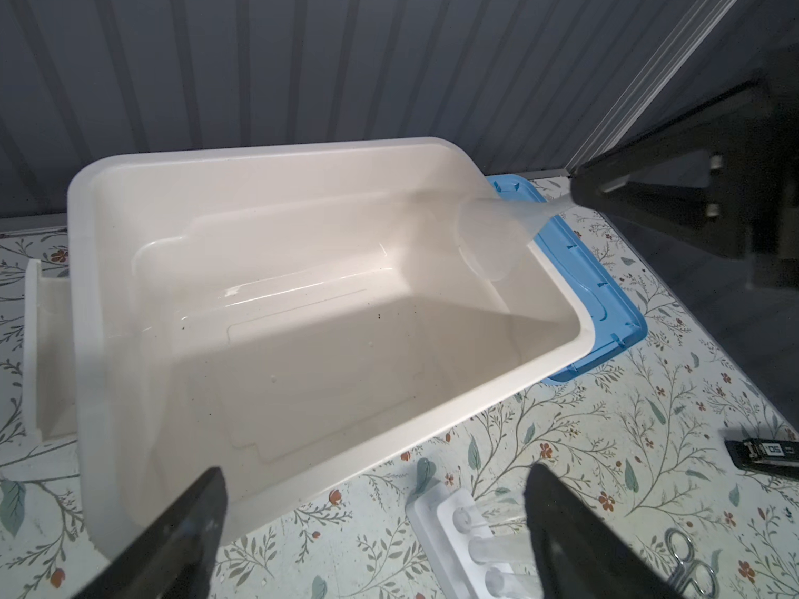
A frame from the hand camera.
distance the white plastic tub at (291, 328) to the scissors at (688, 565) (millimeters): 475
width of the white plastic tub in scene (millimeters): 326
